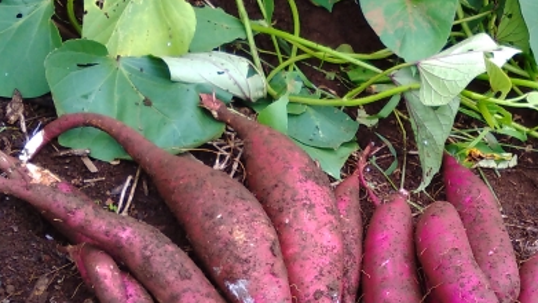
the green leaf at <125, 99> max extent (centimetres): 14
the small sweet potato at <483, 229> tip-to-tip length (centimetres): 13
depth at the green leaf at <125, 99> (centimetres): 71
